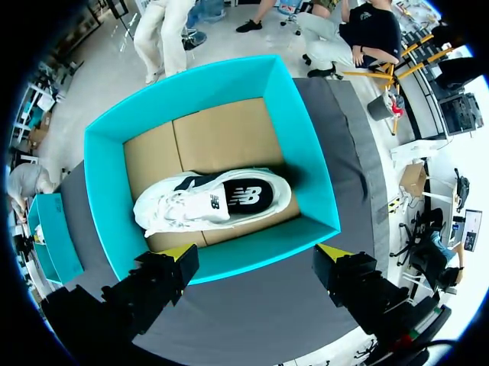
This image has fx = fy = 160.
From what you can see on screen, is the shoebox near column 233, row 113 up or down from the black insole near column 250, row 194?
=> Up.
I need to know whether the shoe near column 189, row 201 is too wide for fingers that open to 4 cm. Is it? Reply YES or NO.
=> YES.
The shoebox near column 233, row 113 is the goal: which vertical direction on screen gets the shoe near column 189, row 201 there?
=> Up.
